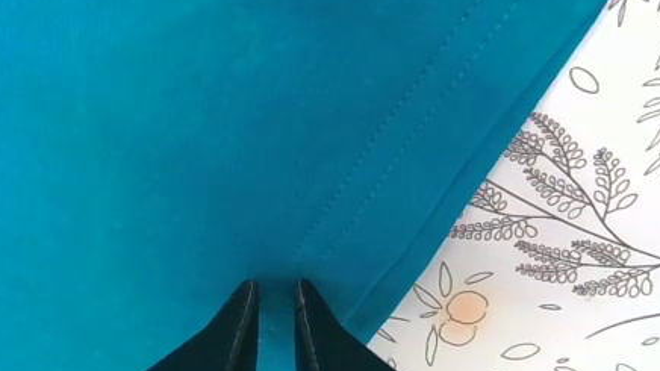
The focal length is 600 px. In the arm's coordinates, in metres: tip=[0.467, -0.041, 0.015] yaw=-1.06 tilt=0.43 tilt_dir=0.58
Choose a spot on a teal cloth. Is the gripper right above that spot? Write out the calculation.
Teal cloth: at (109, 84)
Where the gripper would land: (275, 288)
Offset right in the picture ≈ -0.036 m
Offset up in the picture ≈ 0.051 m
Picture right, in the arm's axes = (cos(yaw), sin(yaw)) = (cos(-1.06), sin(-1.06)) = (0.489, -0.872)
Picture up, in the arm's axes = (-sin(yaw), cos(yaw)) = (0.872, 0.489)
Move = offset right · picture right + offset up · picture up = -0.036 · (0.489, -0.872) + 0.051 · (0.872, 0.489) = (0.027, 0.056) m
New position = tip + move = (0.467, -0.041) + (0.027, 0.056) = (0.494, 0.015) m
Length of the move = √(0.027² + 0.056²) = 0.062 m
Lined up (within 0.02 m)? 0.062 ≥ 0.02, so no
